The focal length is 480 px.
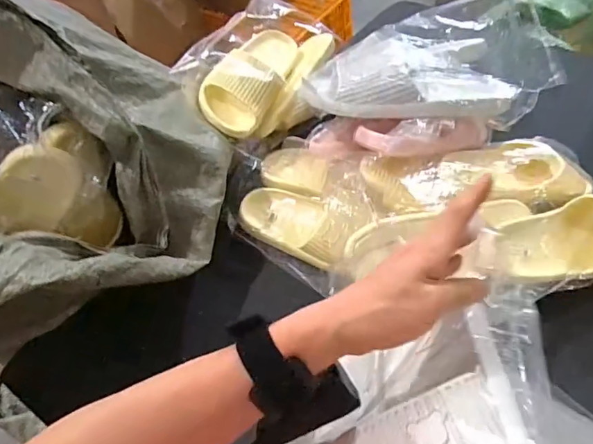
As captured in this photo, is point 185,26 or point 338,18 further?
point 338,18

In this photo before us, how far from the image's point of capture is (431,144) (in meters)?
0.595

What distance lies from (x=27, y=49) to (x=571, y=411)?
68.8 cm

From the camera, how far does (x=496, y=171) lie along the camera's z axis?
0.632 meters

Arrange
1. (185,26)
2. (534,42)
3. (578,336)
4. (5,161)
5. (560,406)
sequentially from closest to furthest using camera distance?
(560,406) → (5,161) → (578,336) → (534,42) → (185,26)

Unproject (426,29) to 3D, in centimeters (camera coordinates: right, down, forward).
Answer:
(18.6, -27.3, 69.1)

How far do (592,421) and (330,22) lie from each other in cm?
162.1

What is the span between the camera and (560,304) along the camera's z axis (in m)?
0.599

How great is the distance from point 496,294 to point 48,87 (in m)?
0.539

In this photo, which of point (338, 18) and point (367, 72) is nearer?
point (367, 72)

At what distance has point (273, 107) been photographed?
0.740 metres

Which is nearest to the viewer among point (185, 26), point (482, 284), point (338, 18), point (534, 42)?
point (482, 284)

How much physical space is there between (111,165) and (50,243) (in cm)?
12.4

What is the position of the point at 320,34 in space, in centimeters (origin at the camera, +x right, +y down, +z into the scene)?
(4.2, -31.8, 84.0)

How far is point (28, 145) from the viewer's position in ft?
1.728

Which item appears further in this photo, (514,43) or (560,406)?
(514,43)

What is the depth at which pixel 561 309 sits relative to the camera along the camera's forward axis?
0.598m

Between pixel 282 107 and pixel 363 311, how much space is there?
0.536 m

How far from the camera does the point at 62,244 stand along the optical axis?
537 mm

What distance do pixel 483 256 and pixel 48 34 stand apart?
541 millimetres

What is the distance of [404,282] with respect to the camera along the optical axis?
0.275 m

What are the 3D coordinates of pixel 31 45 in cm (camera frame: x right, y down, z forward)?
(-27.5, -18.3, 54.1)

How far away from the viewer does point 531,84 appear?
26.15 inches
